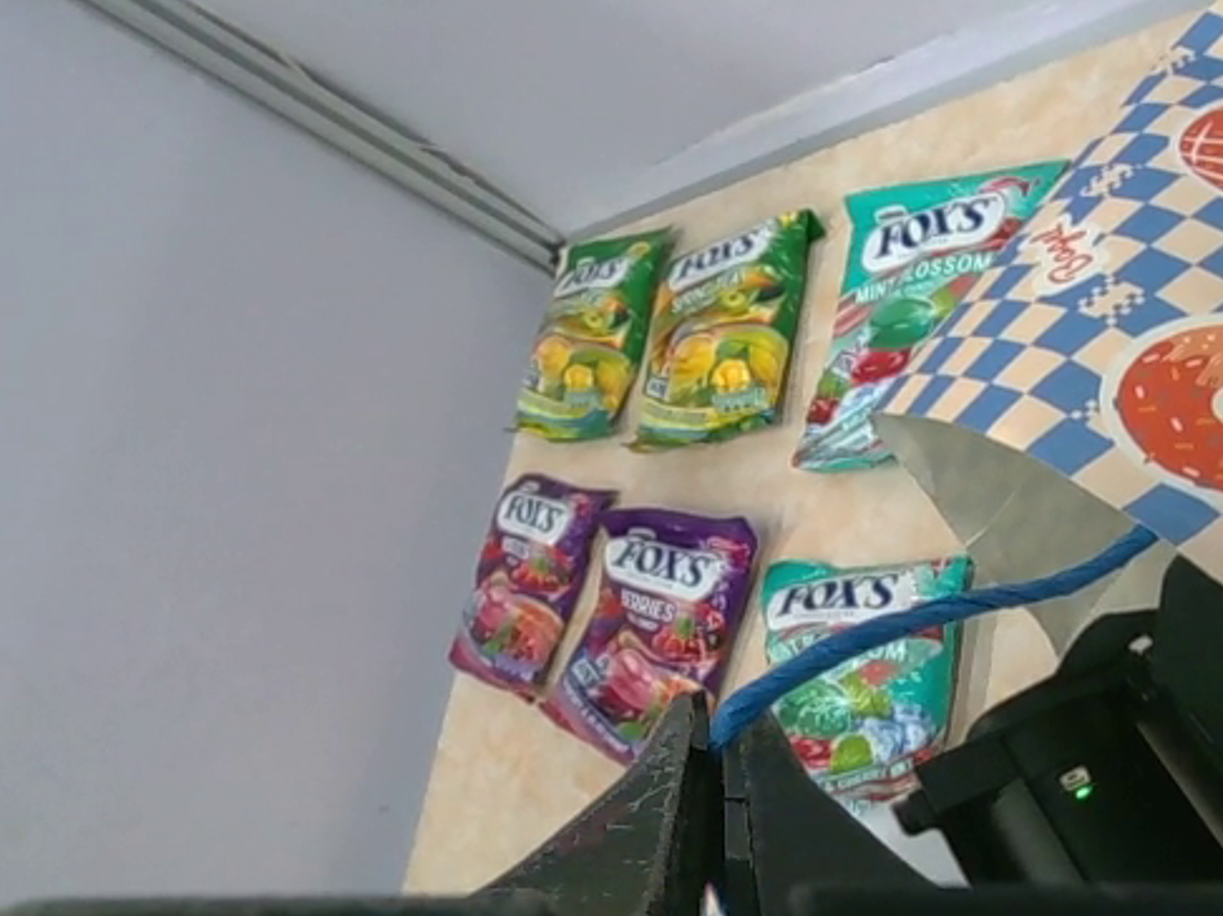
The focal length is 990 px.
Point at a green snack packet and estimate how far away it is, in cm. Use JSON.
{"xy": [595, 325], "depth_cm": 72.6}
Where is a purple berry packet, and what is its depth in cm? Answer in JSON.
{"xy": [675, 585], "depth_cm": 58.5}
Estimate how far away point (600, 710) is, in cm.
60.7
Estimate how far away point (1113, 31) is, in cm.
51.3
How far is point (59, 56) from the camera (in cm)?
65.1
